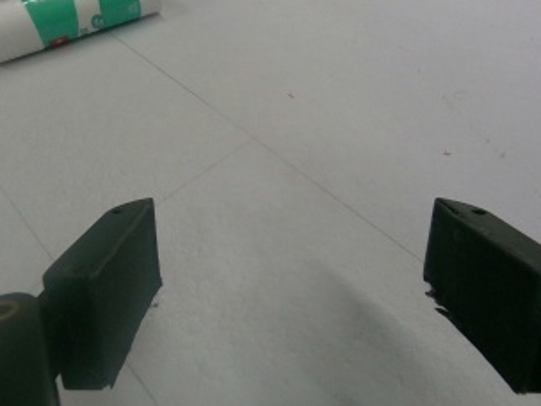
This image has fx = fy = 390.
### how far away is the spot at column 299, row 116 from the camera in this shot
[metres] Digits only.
0.181

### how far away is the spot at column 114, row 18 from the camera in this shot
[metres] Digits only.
0.209

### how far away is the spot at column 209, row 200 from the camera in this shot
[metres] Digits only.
0.151

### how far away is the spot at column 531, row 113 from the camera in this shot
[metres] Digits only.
0.189

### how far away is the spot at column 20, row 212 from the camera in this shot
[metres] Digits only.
0.144

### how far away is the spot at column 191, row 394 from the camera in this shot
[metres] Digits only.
0.110

